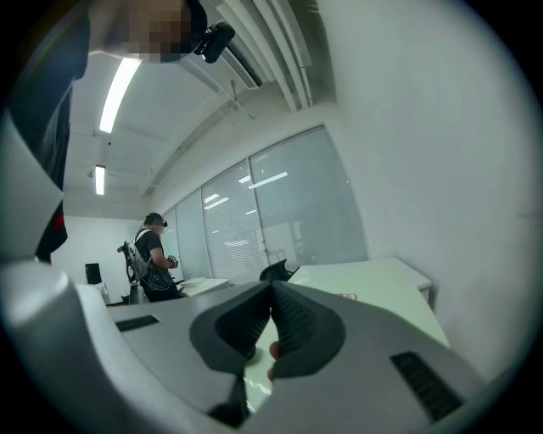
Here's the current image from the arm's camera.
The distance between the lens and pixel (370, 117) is 1.00 m.
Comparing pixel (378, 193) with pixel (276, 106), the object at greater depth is pixel (276, 106).
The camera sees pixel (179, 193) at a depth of 2.49 m.
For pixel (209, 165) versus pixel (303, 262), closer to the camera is pixel (303, 262).
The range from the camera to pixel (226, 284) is 1.62 m.
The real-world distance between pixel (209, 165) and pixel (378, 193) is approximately 2.45 m.
